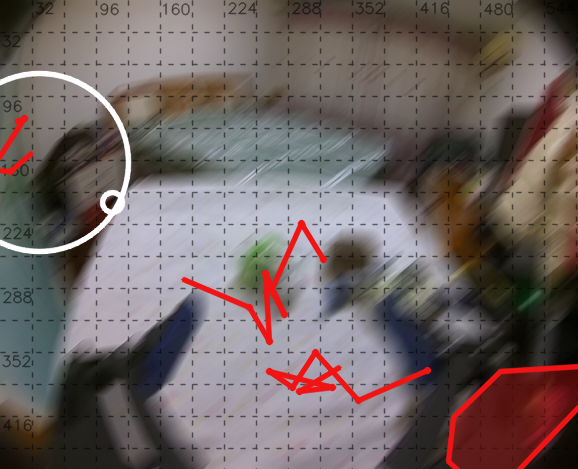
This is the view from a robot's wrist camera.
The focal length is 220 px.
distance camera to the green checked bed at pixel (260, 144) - 1.36 m
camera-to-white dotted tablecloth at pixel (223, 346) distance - 0.20 m
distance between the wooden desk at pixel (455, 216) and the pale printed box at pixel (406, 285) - 1.08 m
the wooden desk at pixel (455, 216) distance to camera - 0.97 m
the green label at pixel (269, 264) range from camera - 0.24 m
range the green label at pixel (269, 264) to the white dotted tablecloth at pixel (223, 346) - 0.10 m
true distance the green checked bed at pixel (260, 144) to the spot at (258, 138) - 0.19 m
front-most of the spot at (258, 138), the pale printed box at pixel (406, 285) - the pale printed box at pixel (406, 285)
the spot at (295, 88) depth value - 2.79 m
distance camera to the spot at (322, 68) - 2.46 m
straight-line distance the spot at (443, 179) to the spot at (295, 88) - 2.47 m
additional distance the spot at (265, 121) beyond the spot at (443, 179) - 0.49 m
